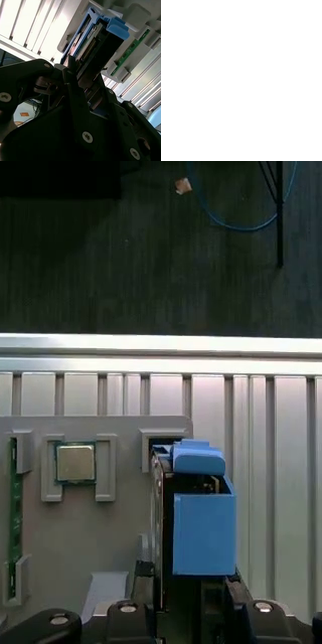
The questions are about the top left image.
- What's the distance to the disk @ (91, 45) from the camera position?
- 5 inches
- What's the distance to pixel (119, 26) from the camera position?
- 4 inches
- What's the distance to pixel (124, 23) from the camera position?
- 5 inches
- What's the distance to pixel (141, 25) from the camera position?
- 8 inches
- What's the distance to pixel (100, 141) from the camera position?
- 3 inches
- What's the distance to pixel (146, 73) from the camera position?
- 16 inches
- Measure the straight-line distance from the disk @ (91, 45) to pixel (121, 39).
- 1 inch
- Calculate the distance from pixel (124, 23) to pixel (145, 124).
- 3 inches
